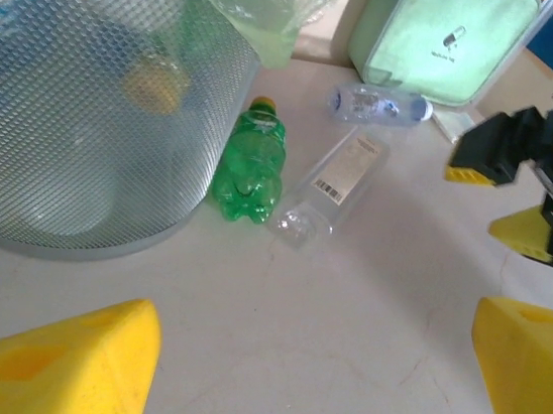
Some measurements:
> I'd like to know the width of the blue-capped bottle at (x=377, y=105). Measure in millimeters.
approx. 55mm
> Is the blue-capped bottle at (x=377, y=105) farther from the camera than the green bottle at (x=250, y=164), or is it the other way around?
the blue-capped bottle
